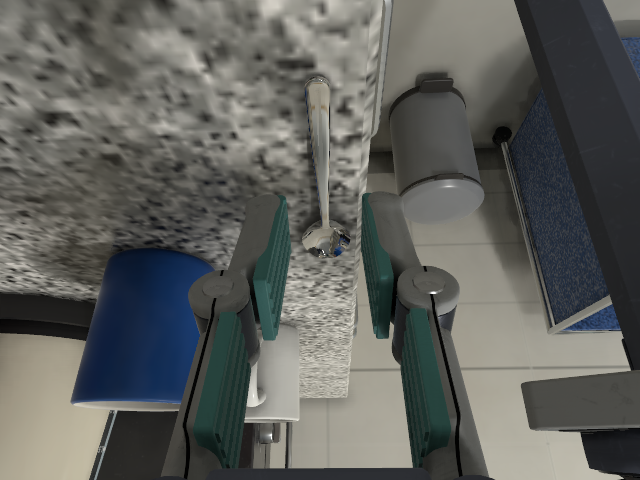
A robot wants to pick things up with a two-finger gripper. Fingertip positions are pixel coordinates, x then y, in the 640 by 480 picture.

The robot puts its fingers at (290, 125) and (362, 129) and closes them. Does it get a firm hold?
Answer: No

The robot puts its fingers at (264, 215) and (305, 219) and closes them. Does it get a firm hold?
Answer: No

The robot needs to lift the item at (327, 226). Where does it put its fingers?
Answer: [[291, 181], [352, 182]]

